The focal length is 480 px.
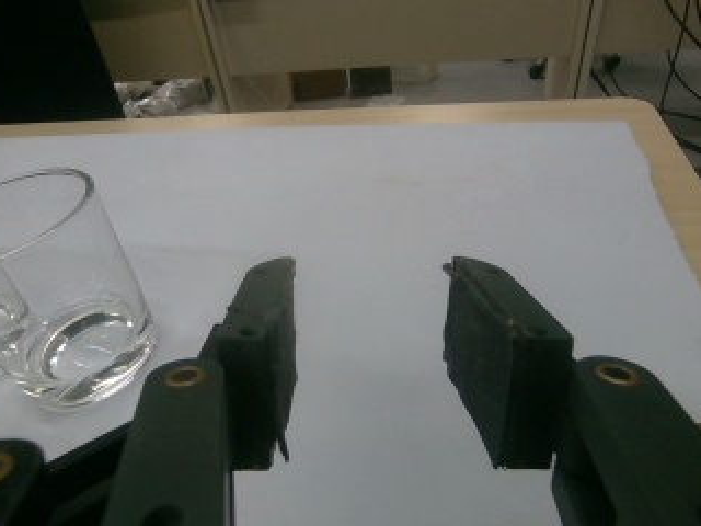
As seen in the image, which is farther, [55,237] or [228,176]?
[228,176]

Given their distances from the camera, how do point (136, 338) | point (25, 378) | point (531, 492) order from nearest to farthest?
point (531, 492) → point (25, 378) → point (136, 338)

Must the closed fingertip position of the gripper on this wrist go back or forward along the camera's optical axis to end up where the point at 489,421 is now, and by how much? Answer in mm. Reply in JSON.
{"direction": "back", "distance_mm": 32}

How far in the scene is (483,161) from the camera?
329 millimetres

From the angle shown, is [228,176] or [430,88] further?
[430,88]

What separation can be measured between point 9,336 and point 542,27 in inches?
63.10

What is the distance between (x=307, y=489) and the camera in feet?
0.552

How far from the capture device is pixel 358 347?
0.712ft

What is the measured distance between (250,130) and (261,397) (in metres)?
0.378

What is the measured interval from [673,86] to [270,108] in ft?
5.372

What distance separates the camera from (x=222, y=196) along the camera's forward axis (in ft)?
1.102

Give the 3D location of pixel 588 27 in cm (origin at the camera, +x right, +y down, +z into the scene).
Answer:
(67.8, -67.4, 138.6)

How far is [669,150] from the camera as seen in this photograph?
0.352 metres

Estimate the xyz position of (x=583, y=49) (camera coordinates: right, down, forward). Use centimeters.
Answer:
(68.5, -62.9, 142.7)

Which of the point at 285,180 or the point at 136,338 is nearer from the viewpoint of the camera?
the point at 136,338

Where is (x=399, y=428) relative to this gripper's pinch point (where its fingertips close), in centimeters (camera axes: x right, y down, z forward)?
(1.5, 5.7, 7.1)

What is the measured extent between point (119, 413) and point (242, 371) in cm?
16.0

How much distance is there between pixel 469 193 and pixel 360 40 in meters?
1.422

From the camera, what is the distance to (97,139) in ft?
1.498

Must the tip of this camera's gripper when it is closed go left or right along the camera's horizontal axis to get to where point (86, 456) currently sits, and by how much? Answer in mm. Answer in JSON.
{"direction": "left", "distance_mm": 39}

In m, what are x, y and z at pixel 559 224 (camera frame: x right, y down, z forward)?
(0.116, -0.021, 0.269)

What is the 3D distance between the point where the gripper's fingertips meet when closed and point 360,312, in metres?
0.123

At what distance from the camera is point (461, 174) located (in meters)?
0.320

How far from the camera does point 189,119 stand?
522mm

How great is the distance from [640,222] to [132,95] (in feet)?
9.035

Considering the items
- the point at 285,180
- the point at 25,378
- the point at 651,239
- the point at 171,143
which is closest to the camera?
the point at 25,378

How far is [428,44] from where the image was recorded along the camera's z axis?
1521 millimetres
